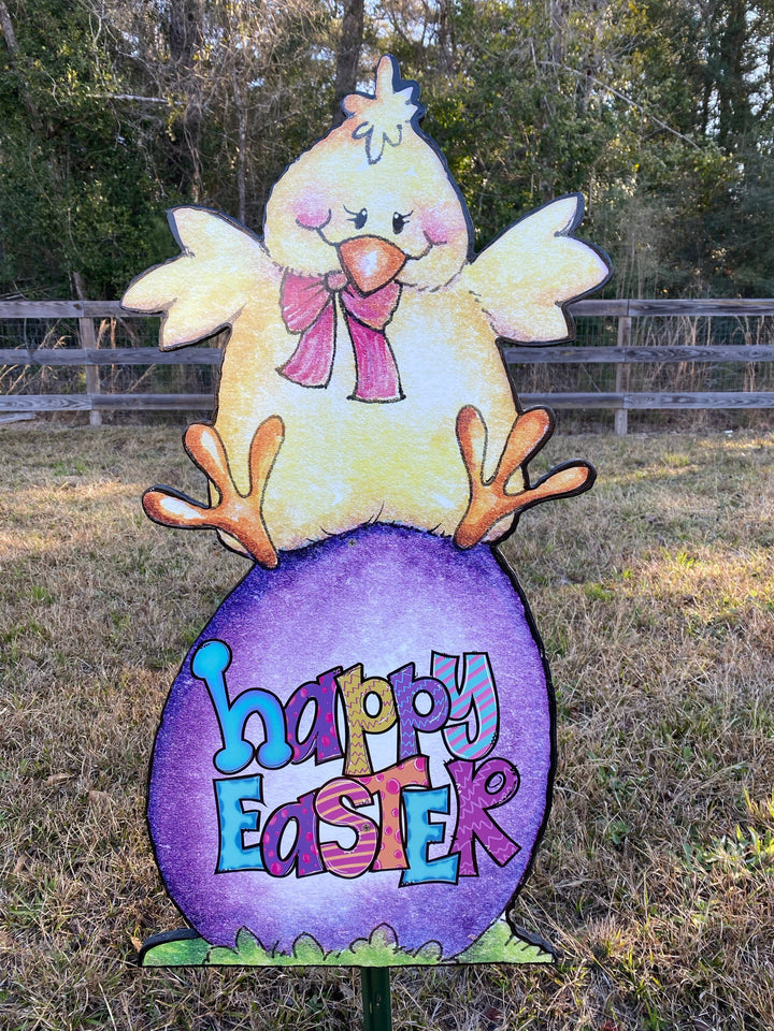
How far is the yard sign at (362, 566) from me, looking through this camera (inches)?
40.1 inches
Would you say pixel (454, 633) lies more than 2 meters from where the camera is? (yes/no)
no
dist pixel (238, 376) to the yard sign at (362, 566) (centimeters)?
23.4 centimeters
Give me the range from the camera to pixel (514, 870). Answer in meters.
1.033 meters
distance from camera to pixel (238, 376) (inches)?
39.0 inches
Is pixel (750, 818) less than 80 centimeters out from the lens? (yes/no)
no
